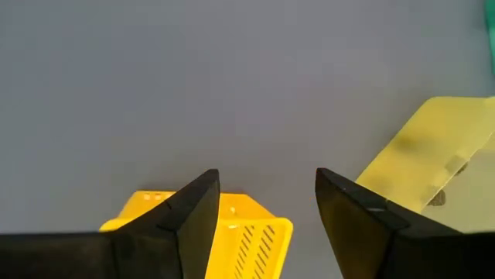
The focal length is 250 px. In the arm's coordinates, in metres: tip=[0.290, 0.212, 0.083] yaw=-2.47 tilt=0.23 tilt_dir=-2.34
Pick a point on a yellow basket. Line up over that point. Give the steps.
Yellow basket: at (253, 233)
Going straight down, the gripper lands at: (234, 126)
Offset right in the image ≈ 0.009 m
Offset up in the image ≈ -0.083 m
Image right, in the arm's axes = (cos(yaw), sin(yaw)) = (cos(-2.47), sin(-2.47)) = (-0.783, -0.622)
Image up, in the arm's axes = (-sin(yaw), cos(yaw)) = (0.622, -0.783)
Move = offset right × image right + offset up × image up = 0.009 × (-0.783, -0.622) + (-0.083) × (0.622, -0.783) = (-0.059, 0.059) m
Target = tip + move = (0.290, 0.212) + (-0.059, 0.059) = (0.231, 0.271) m
Distance to move = √((-0.059)² + 0.059²) = 0.083 m
Lined up before moving (within 0.02 m)? 0.083 ≥ 0.02, so no
